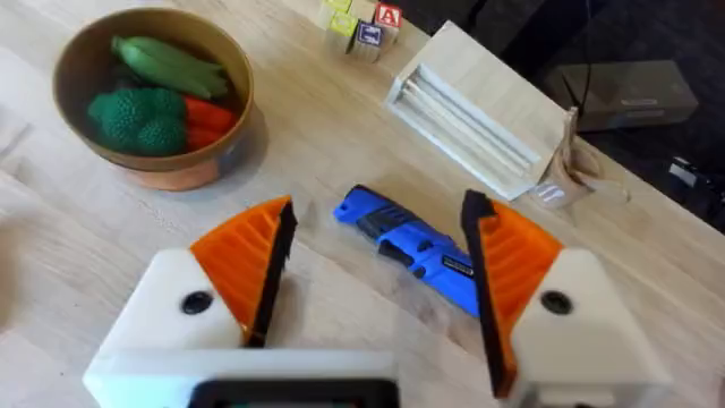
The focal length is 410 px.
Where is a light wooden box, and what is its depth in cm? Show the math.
Pixel: (476, 108)
Edges: (412, 60), (549, 167)
Apparent span = √((549 − 412)² + (167 − 60)²) = 174 px
Actual span ≈ 20.0 cm
Depth = focal length × actual span ÷ apparent span = 410 × 20.0 ÷ 174 = 47.1 cm
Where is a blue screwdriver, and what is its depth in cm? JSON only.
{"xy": [414, 246], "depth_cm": 40.8}
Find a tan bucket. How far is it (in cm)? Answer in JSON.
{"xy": [170, 170], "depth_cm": 32.9}
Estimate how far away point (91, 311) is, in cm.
35.9
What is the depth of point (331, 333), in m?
0.399
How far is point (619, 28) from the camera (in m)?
2.045
